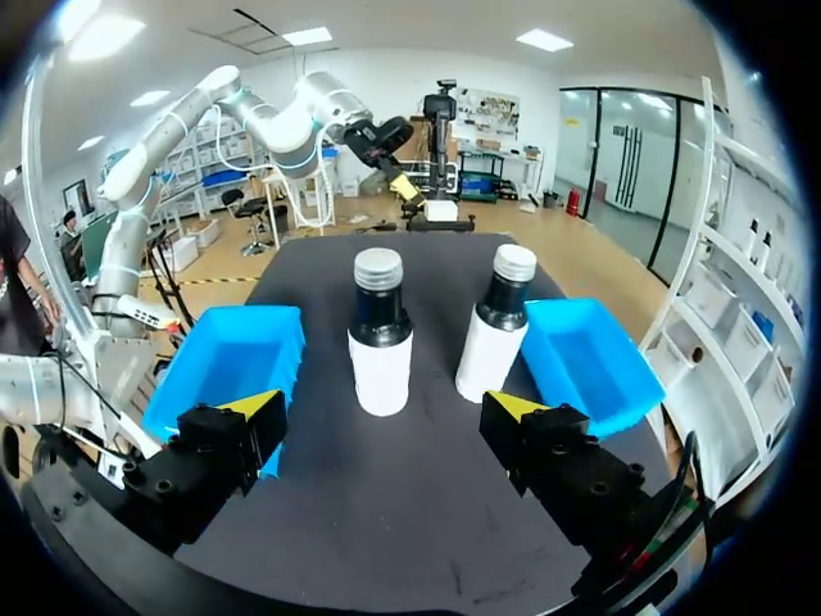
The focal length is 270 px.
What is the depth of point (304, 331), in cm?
43.1
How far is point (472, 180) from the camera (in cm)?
374.0
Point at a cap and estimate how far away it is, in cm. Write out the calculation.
Position in the image: (377, 266)
Edges: (354, 269), (402, 269)
Size in pixels = 402 - 354 = 48 px
True size ~ 3.8 cm
Distance = focal length * true size / size in pixels = 270 * 3.8 / 48 = 21.4 cm
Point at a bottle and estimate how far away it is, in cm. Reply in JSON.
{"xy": [497, 330], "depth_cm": 25.6}
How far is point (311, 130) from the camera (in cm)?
44.5
